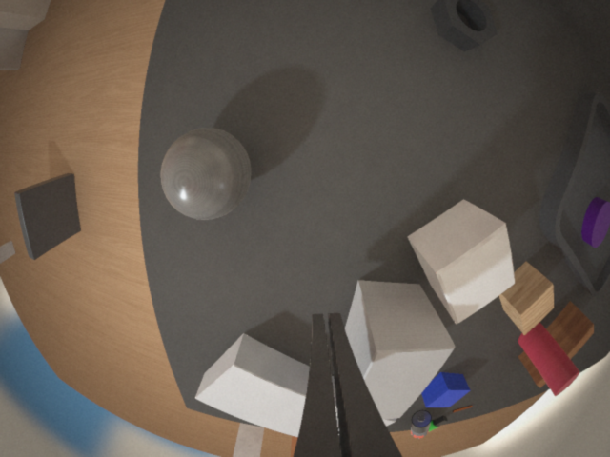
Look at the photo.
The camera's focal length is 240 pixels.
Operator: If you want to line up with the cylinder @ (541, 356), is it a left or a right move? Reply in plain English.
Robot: The lateral correction needed for the cylinder @ (541, 356) is to the right.
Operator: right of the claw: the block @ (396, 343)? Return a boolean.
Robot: True
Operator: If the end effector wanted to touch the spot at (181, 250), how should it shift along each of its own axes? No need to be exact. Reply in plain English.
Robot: Measured from the fingertips in the gripper frame, the spot at (181, 250) lies 9 centimeters to the left, 3 centimeters up and 3 centimeters forward.
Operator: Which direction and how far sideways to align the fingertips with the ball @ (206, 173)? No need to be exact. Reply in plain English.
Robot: Relative to the jaws, the side-to-side position of the ball @ (206, 173) is 5 centimeters to the left.
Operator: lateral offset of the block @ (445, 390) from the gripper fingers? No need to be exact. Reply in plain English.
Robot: The side-to-side move that centers the gripper on the block @ (445, 390) is 12 centimeters to the right.
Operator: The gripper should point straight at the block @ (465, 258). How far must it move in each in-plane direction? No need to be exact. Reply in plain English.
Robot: To face the block @ (465, 258) head-on, the hand should translate 6 centimeters to the right and 4 centimeters up.
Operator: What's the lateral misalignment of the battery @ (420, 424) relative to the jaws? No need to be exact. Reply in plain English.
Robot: I need to move sideways to line up with the battery @ (420, 424), and the move is 13 centimeters to the right.
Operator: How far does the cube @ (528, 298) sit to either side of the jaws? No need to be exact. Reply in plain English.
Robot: The left/right gap between the gripper fingers and the cube @ (528, 298) measures 15 centimeters to the right.
